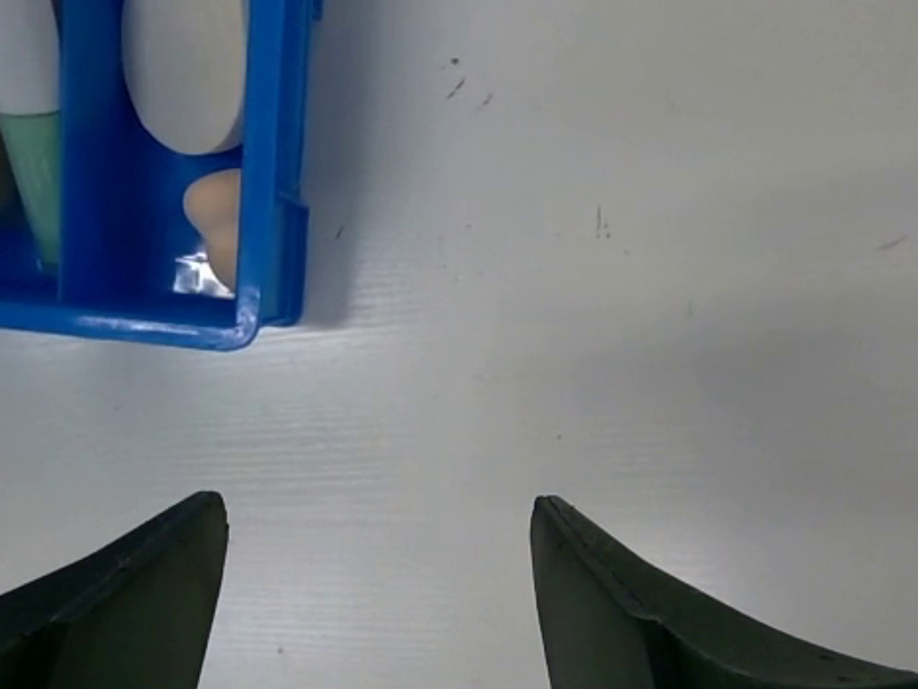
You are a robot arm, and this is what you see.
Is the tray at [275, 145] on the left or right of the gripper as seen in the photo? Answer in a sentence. Relative to the end effector, the tray at [275, 145] falls on the left.
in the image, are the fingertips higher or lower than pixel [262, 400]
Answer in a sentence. The fingertips are lower in the image.
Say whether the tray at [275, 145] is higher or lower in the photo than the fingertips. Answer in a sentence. The tray at [275, 145] is higher in the photo.
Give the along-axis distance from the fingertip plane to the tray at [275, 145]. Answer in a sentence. Moving straight along its axis, the tool tip reaches the level of the tray at [275, 145] after 164mm.
